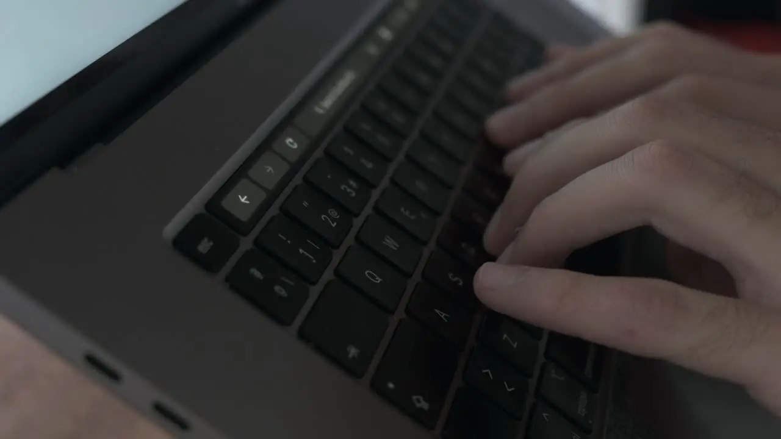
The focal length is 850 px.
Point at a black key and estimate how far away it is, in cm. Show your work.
Position in the image: (416, 372)
Edge pixels: (410, 320), (421, 424)
Apparent size = sqrt((421 - 410)^2 + (424 - 320)^2) = 105 px
Actual size ≈ 2.3 cm
Distance from the camera = focal length * actual size / apparent size = 850 * 2.3 / 105 = 18.6 cm
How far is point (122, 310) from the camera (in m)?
0.17
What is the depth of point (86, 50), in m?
0.19
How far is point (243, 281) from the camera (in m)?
0.18
